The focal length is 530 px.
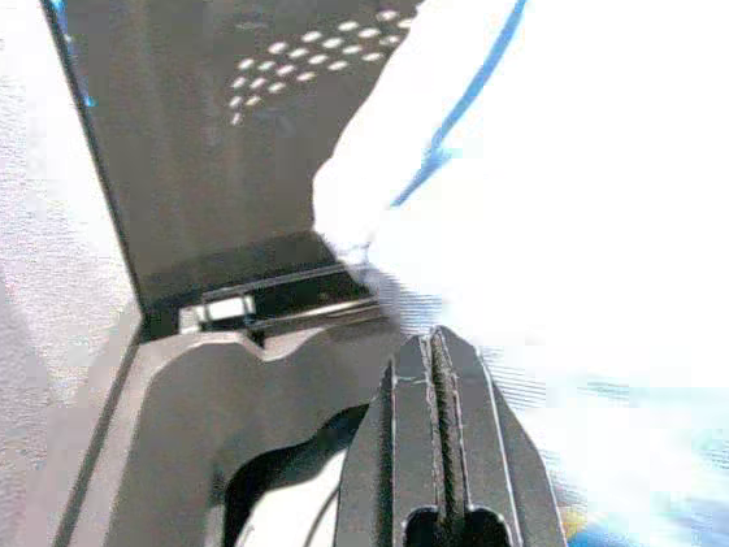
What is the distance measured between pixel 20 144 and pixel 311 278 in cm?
29.0

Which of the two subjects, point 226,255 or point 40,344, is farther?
point 40,344

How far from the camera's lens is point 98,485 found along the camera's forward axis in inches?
8.27

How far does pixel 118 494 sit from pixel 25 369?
0.31m

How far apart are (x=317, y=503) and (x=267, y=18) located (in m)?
0.31

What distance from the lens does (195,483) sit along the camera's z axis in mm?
268

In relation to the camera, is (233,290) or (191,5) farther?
(233,290)

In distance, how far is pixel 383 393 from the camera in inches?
3.53

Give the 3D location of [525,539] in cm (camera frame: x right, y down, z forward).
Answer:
(1.9, 3.2, 6.4)

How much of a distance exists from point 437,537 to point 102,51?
298 mm

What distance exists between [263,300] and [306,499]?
0.14 meters

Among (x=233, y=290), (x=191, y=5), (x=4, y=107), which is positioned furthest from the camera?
(x=4, y=107)

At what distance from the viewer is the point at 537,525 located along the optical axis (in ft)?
0.21

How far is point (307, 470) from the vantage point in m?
0.38

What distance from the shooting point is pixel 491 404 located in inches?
3.19

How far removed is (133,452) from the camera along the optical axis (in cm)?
22.8

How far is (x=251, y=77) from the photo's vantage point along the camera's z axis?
301mm

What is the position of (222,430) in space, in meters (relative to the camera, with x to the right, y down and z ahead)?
(-0.083, 0.092, 0.307)

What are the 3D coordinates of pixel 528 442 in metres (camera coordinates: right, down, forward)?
(0.023, 0.024, 0.076)

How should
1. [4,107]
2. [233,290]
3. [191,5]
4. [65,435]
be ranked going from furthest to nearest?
[4,107] > [233,290] > [191,5] > [65,435]

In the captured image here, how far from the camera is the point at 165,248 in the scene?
0.32 metres

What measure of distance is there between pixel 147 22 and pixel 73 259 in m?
0.27

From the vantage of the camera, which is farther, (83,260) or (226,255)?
(83,260)
